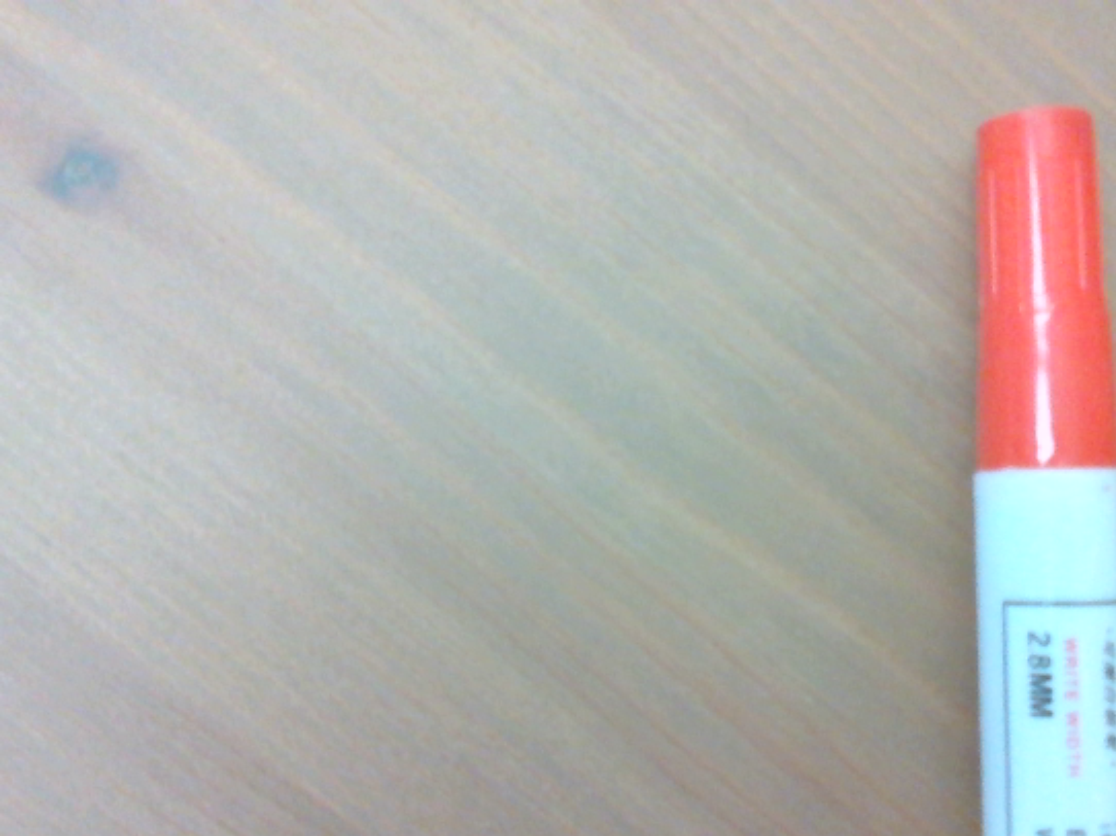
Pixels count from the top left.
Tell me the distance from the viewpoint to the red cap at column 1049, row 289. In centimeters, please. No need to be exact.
Approx. 14cm.
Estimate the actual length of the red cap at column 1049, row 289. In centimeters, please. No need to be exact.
Approx. 4cm.
